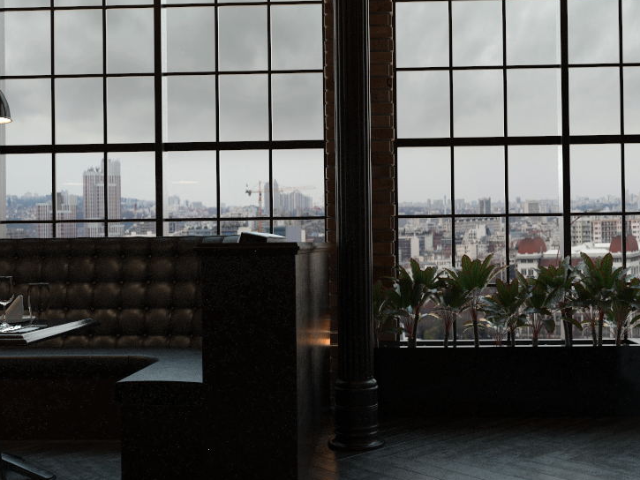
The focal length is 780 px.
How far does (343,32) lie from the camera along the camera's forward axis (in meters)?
4.39

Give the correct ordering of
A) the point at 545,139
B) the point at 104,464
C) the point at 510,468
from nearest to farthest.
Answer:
the point at 510,468
the point at 104,464
the point at 545,139

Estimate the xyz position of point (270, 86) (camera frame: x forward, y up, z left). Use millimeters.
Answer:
(5754, 1128, 360)

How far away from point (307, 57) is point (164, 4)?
1.13 meters

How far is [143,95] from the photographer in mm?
5850

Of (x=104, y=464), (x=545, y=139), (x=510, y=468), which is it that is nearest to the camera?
(x=510, y=468)

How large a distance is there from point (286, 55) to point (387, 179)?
121 centimetres

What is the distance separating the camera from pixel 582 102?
5560 mm

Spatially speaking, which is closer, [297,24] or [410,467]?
[410,467]

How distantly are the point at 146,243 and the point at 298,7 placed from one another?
2051mm

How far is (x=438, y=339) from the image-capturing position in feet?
18.5

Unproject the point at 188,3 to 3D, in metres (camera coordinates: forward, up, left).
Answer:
(5.81, 1.74, 0.97)

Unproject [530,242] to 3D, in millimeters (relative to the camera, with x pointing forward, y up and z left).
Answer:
(5588, -16, -1526)

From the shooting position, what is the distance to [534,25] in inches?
220

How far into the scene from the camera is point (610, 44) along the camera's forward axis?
5.54 meters

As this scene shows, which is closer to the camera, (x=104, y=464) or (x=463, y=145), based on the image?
(x=104, y=464)

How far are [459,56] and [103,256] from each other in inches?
113

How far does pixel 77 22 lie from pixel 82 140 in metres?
0.88

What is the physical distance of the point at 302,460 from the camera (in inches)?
146

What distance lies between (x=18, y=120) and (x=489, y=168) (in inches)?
138

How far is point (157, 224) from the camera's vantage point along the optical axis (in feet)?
18.9

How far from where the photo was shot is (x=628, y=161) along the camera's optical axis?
5.53 metres

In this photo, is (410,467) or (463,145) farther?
(463,145)
